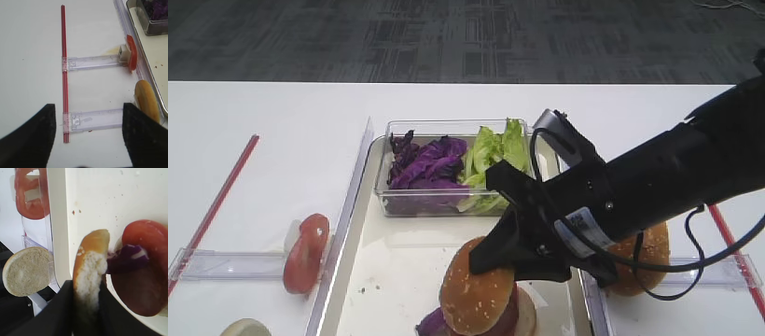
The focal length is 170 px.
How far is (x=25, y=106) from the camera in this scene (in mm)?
337

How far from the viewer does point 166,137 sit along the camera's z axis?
0.07 meters

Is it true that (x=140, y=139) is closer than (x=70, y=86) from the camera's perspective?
Yes

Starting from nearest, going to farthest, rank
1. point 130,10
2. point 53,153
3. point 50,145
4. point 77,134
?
point 50,145 < point 53,153 < point 77,134 < point 130,10

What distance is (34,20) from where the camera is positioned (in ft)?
1.52

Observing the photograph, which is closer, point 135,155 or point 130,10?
point 135,155

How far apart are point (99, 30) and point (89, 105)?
0.21 m

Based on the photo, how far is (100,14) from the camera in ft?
1.54

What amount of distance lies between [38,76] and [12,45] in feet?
0.40

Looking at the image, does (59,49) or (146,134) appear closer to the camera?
(146,134)

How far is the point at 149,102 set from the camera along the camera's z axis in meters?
0.24

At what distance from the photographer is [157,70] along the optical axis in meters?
0.36

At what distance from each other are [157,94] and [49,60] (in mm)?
240

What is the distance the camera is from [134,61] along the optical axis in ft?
1.09

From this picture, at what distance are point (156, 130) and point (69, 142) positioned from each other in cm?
24.0

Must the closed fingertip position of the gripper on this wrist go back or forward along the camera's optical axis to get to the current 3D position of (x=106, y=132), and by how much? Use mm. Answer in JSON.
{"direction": "forward", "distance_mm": 184}

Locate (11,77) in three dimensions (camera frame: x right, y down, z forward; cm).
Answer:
(-15.6, -1.5, 37.3)

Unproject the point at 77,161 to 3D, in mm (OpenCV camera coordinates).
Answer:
(-11, 126, 286)

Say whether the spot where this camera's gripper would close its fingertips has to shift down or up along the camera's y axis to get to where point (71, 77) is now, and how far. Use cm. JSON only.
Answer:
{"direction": "up", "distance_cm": 3.7}

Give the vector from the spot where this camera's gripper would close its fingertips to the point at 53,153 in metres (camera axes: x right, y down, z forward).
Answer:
(-0.048, 0.079, 0.135)

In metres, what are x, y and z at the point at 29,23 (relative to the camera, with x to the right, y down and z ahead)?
(-0.144, -0.160, 0.456)

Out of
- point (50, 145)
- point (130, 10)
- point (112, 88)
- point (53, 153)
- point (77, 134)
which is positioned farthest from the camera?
point (130, 10)

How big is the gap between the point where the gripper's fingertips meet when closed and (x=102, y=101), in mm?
217

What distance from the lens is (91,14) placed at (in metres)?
0.47

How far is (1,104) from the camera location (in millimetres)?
342

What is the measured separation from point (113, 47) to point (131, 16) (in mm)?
117

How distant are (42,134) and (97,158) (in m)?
0.22
